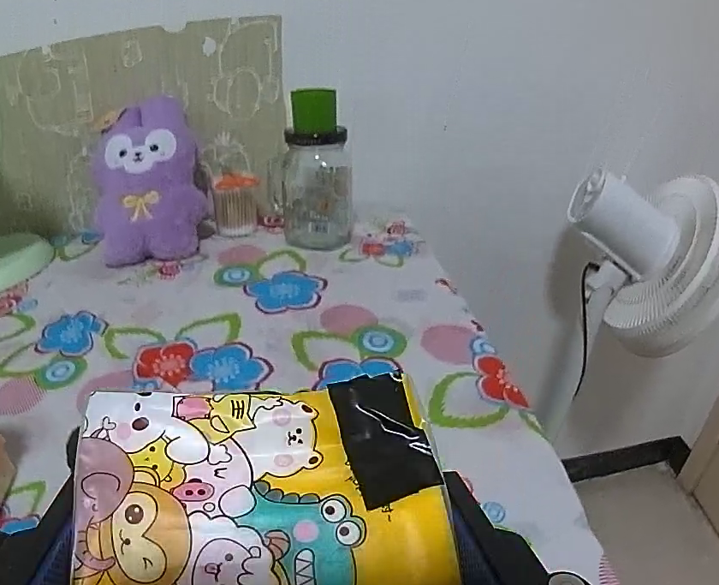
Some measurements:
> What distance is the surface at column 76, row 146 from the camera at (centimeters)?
That's 64.5 centimeters.
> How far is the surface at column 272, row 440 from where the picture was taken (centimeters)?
Close to 10.0 centimeters.
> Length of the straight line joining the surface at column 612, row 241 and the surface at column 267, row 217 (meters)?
roughly 0.486 meters
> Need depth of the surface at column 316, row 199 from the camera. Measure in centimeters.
Roughly 60.4 centimeters.
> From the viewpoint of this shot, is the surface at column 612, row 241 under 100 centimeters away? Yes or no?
Yes
